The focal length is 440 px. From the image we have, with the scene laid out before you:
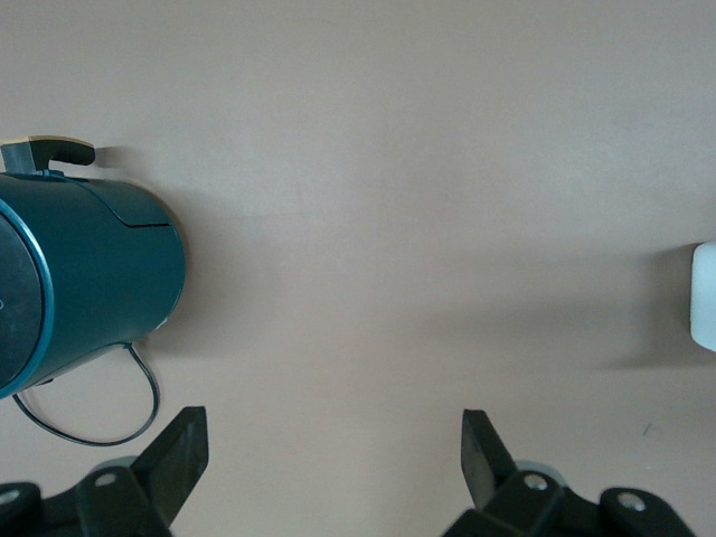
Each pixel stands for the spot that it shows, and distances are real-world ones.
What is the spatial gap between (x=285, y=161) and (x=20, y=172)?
30.2cm

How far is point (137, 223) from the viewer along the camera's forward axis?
1.714 feet

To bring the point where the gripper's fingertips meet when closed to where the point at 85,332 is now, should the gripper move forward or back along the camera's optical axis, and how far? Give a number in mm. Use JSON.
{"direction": "forward", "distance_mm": 261}

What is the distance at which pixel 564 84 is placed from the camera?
0.561 m

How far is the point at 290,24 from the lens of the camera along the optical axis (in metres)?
0.570

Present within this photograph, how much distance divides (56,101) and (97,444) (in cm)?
50.9

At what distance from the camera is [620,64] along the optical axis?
555 mm

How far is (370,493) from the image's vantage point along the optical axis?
2.124ft

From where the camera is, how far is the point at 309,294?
614mm

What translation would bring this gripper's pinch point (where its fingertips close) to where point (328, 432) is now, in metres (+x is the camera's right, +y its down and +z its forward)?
(-0.039, 0.173, 0.474)

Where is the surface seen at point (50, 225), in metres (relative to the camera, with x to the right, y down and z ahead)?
(-0.281, -0.043, 0.389)

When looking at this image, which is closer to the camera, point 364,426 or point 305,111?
point 305,111

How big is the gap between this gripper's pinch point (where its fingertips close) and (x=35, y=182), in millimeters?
433

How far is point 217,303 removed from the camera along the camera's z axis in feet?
2.046

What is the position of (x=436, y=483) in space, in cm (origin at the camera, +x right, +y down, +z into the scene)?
(11.2, 31.2, 63.9)

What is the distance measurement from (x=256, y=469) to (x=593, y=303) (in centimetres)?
54.5

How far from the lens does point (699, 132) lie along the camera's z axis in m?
0.560

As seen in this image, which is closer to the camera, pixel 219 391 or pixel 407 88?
pixel 407 88

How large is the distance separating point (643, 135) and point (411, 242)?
334 mm

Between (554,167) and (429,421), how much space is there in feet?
1.290

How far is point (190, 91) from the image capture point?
0.587 m

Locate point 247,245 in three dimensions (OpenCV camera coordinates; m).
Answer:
(-0.160, -0.039, 0.610)

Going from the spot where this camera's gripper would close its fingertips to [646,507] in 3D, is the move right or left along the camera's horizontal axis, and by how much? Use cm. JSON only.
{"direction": "right", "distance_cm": 7.2}

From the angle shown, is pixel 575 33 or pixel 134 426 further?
pixel 134 426

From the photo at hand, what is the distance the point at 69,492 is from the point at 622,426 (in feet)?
2.269
